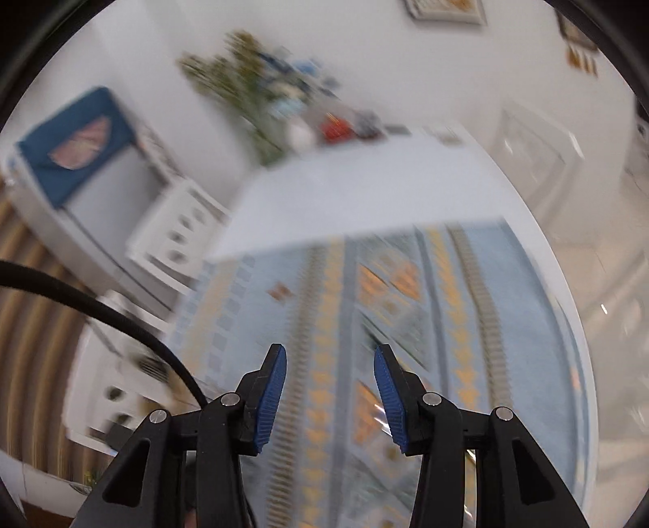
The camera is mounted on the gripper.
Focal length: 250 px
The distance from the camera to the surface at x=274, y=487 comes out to ten inches.
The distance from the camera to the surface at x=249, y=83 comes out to twenty-three inches.
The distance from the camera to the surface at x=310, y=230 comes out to twenty inches.
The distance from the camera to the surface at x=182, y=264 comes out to twenty-four inches.
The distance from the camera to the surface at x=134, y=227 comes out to thirty-three inches.
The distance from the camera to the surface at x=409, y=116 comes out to twenty-seven inches.
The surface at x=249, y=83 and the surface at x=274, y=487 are forty inches apart.
